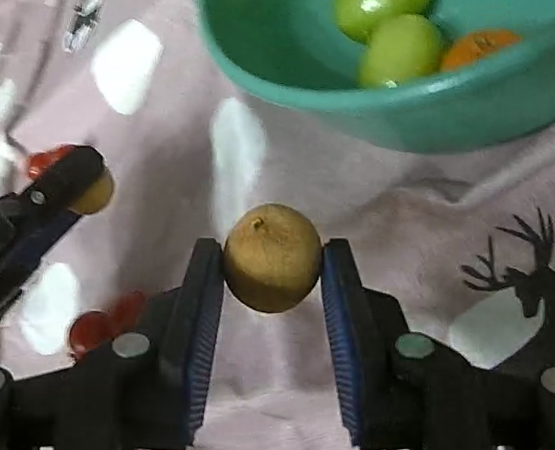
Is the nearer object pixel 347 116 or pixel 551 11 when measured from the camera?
pixel 347 116

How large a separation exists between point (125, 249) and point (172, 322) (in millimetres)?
216

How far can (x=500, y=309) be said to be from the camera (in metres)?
0.146

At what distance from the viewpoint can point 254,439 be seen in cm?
19.1

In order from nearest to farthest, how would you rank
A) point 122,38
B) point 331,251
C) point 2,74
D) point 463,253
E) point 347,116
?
point 331,251 < point 347,116 < point 463,253 < point 122,38 < point 2,74

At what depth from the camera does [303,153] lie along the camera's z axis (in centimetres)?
20.5

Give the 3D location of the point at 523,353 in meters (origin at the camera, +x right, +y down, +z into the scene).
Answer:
(0.076, 0.044, 0.134)

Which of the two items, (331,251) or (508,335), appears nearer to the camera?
(331,251)

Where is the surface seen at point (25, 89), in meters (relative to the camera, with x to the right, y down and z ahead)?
(-0.271, -0.135, 0.450)

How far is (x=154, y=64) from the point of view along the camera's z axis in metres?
0.328

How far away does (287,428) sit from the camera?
0.603 ft

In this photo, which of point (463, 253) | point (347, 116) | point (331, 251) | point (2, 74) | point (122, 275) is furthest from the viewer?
point (2, 74)

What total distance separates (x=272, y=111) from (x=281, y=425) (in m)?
0.137

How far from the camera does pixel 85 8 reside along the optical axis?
18.57 inches

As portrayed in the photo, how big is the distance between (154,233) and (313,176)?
12.1 cm

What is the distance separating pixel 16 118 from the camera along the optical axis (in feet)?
1.389

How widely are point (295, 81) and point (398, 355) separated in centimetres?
14.8

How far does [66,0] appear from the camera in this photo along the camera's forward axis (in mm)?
522

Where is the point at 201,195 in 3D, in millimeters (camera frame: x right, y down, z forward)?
(-42, -16, 263)

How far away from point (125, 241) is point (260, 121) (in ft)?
0.441

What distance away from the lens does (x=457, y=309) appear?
15.7 centimetres

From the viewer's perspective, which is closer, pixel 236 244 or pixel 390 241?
pixel 236 244

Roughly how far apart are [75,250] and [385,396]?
0.302 metres
